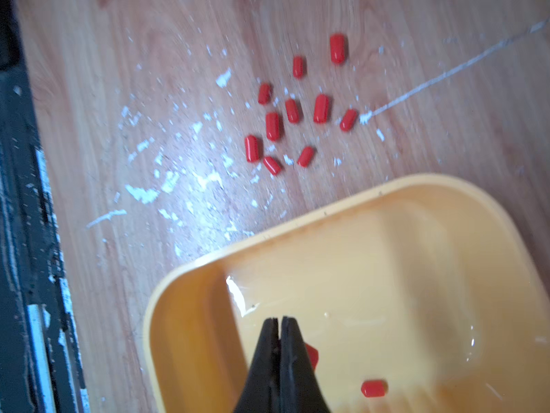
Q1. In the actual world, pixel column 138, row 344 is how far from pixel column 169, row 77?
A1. ~10.2 inches

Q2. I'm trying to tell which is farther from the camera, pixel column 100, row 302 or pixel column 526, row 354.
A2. Pixel column 100, row 302

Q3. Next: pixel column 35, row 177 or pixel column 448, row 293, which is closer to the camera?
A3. Pixel column 448, row 293

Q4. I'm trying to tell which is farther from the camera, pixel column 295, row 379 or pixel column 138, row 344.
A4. Pixel column 138, row 344

